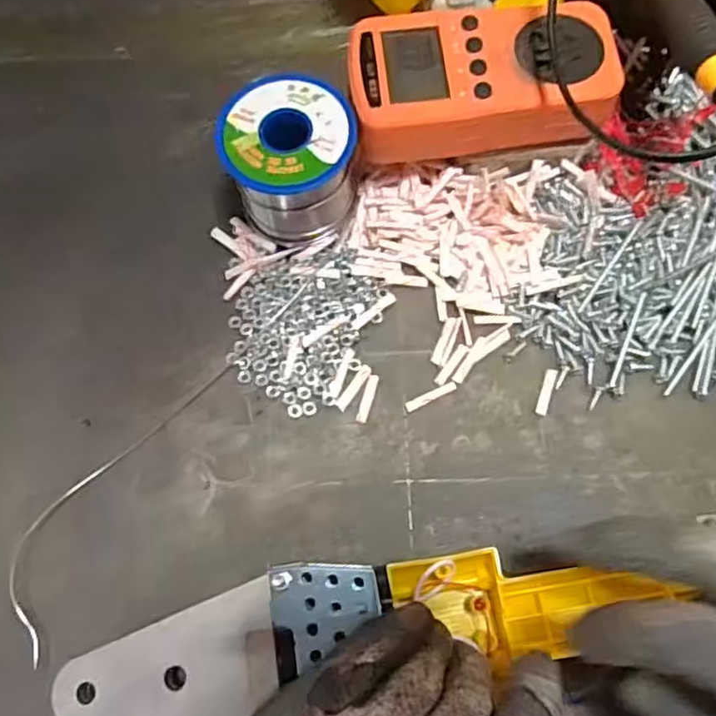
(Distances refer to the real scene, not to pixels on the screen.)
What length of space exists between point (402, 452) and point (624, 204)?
0.176 metres

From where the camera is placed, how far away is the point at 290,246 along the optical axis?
34.2 centimetres

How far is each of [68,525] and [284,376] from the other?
0.408 ft

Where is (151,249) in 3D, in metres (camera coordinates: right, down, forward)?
(-0.111, -0.058, 0.341)

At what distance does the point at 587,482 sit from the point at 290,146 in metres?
0.214

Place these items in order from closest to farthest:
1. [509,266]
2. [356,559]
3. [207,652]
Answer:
[207,652], [356,559], [509,266]

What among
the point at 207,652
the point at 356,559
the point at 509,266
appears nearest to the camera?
the point at 207,652

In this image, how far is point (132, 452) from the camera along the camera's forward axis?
0.310 m

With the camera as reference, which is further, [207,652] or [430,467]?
[430,467]

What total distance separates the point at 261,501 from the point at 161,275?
5.19 inches

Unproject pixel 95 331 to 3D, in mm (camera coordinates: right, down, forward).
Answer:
(-136, -13, 328)

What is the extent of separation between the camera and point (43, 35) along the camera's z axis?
406mm

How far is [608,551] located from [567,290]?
0.155 meters

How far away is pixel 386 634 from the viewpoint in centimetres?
21.4

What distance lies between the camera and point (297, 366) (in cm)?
32.1

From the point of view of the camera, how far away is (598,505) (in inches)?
11.85

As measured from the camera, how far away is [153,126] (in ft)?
1.214

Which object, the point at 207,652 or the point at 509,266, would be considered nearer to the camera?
the point at 207,652

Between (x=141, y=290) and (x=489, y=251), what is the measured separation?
0.184 metres

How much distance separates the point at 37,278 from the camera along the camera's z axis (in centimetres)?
33.5

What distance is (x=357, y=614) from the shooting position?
256mm

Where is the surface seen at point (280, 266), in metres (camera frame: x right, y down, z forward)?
(-0.041, -0.049, 0.339)
